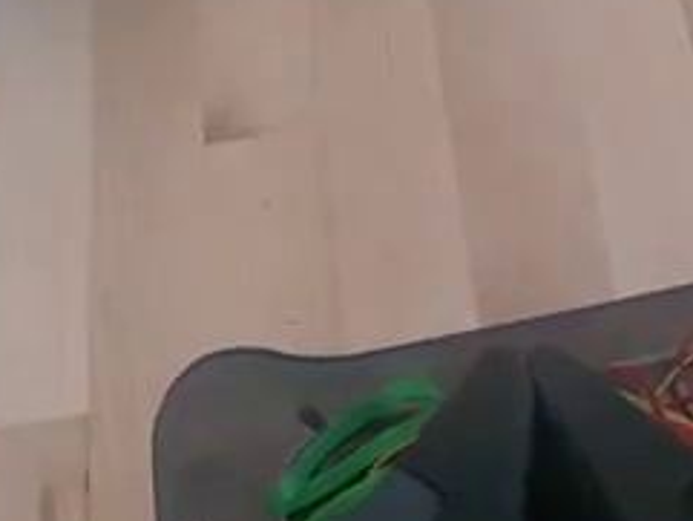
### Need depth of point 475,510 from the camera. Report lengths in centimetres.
6.6 cm

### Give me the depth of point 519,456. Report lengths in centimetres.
7.5 cm

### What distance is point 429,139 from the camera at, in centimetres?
34.0 cm

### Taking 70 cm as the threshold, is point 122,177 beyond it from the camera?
no

